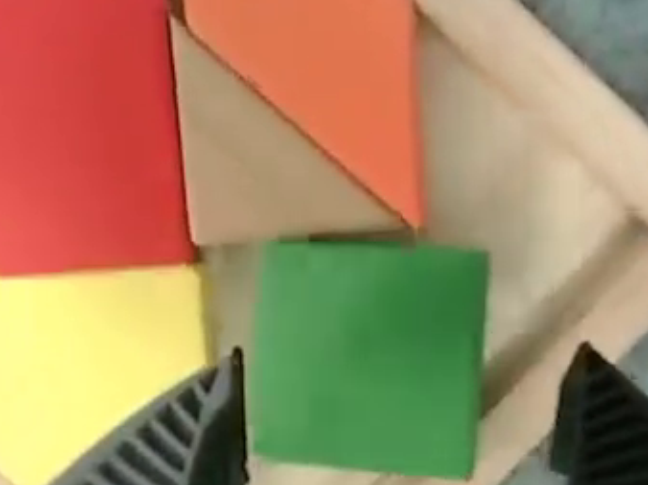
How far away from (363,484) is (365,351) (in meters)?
0.03

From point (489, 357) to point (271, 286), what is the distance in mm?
40

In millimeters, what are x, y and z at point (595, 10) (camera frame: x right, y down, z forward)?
(43, -37, 139)

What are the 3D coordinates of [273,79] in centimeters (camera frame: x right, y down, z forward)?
(-0.8, -2.5, 13.2)

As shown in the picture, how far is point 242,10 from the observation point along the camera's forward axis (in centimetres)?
13.1

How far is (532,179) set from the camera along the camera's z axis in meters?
0.14

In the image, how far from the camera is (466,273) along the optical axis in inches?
5.04

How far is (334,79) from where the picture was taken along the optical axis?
0.430 feet

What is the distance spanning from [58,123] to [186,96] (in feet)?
0.07

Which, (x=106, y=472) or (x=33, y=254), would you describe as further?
(x=33, y=254)

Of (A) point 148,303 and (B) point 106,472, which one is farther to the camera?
(A) point 148,303

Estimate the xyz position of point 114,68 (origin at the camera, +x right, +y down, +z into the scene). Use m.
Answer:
(-0.032, -0.026, 0.133)

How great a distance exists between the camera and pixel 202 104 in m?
0.13

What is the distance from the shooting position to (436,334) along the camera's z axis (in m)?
0.13

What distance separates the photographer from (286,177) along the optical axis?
134 millimetres

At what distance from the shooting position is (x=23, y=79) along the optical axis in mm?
134

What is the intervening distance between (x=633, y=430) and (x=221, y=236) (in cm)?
6.7

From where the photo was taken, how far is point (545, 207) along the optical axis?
140 mm

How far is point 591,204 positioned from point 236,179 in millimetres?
57
